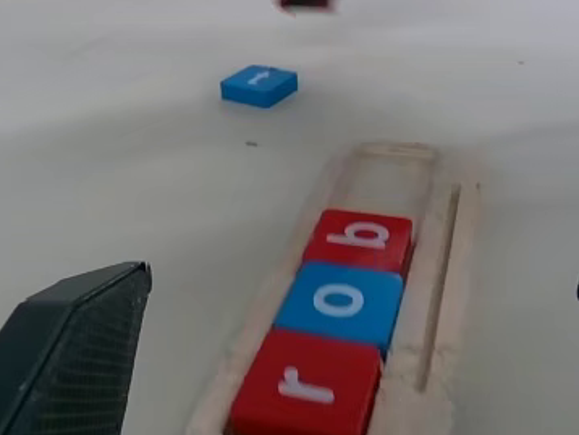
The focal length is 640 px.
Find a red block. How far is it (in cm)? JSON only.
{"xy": [306, 395], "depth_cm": 15.7}
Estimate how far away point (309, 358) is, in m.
0.17
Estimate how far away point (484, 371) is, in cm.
18.8
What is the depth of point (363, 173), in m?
0.27
